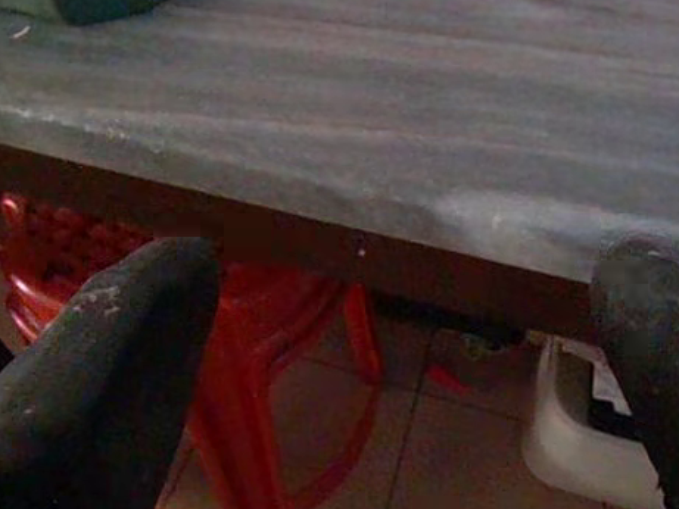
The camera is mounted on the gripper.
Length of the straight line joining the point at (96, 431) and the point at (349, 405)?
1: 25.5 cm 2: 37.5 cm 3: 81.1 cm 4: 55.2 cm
3
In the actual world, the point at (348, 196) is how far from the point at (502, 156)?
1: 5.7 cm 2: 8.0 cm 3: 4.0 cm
3
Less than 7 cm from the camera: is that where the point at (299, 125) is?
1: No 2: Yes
1
